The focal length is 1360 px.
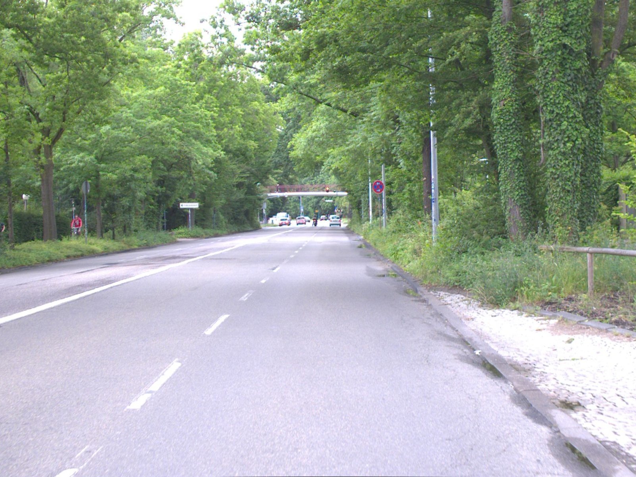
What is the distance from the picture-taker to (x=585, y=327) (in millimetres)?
15703

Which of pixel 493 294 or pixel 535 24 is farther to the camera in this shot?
pixel 535 24

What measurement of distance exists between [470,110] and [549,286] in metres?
6.18

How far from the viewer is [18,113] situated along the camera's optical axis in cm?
4891

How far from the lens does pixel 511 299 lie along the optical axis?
757 inches

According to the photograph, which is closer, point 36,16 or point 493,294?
point 493,294

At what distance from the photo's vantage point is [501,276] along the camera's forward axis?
20409 millimetres

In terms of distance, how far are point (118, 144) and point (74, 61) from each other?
20418mm

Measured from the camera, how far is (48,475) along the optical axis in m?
7.73

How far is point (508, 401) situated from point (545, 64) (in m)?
15.1

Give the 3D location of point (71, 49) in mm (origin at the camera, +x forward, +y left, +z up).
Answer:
(46331, 8369, 6391)

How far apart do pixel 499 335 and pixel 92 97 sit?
34.9 metres

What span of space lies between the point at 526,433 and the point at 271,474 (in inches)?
84.2

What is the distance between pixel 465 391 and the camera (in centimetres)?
1112

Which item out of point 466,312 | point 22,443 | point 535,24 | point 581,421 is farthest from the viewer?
point 535,24

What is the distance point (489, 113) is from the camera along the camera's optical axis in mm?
22879

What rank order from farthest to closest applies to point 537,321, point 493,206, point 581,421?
point 493,206
point 537,321
point 581,421

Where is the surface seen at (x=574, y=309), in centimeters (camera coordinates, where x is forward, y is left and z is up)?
(1768, -333, -91)

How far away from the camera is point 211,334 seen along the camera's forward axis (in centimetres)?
1597

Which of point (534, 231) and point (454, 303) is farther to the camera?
point (534, 231)

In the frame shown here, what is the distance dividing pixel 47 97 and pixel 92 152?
11961 millimetres

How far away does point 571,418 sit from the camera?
383 inches

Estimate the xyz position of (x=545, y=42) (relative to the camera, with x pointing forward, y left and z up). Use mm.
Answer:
(24404, -4089, 3494)
